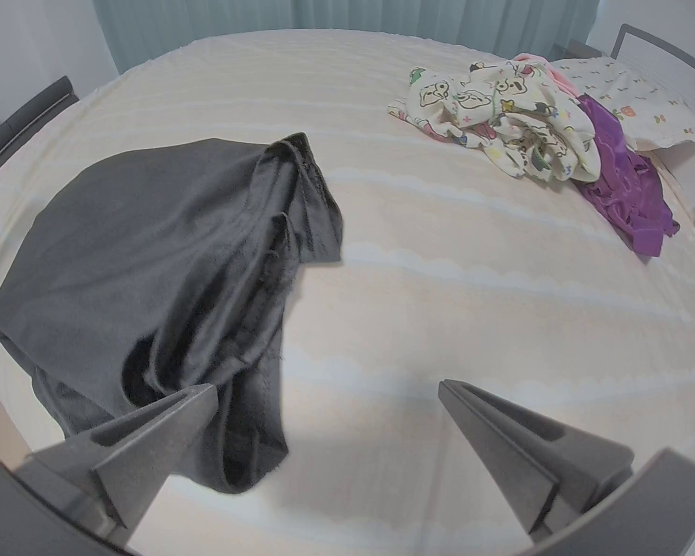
[INFO] depth reading for the surface at (392, 150) (meters): 0.22
[INFO] depth reading for the surface at (447, 147) (meters): 0.23
[INFO] depth reading for the surface at (437, 329) (meters): 0.14
[INFO] depth reading for the surface at (333, 331) (meters): 0.13
